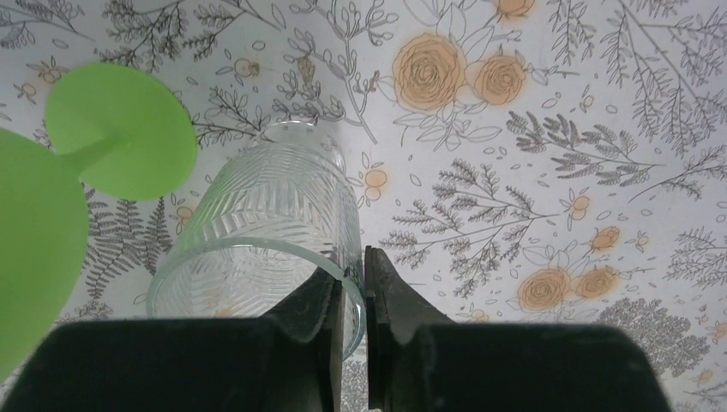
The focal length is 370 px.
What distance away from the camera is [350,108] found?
0.202 metres

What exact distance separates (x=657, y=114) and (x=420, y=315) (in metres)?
0.230

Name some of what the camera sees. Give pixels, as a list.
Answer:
- clear ribbed tumbler (274, 215)
- green wine glass (120, 129)

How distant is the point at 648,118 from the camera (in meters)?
0.220

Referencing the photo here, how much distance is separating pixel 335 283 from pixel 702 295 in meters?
0.337

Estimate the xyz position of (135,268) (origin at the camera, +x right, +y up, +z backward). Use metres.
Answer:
(-0.149, -0.038, -0.236)

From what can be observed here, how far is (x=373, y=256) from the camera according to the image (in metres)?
0.128

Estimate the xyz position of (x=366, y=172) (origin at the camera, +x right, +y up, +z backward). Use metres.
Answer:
(0.001, 0.022, -0.220)

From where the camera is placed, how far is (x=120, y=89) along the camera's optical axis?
0.611 ft

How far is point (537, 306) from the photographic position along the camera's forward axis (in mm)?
279

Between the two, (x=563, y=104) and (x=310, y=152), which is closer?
(x=310, y=152)

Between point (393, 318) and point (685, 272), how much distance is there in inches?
12.25

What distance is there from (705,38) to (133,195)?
33.4cm

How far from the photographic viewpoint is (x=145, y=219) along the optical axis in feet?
0.726

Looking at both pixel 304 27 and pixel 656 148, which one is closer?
pixel 304 27

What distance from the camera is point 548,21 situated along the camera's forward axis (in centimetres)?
19.1

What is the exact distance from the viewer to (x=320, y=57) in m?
0.190

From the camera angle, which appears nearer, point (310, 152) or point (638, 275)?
point (310, 152)
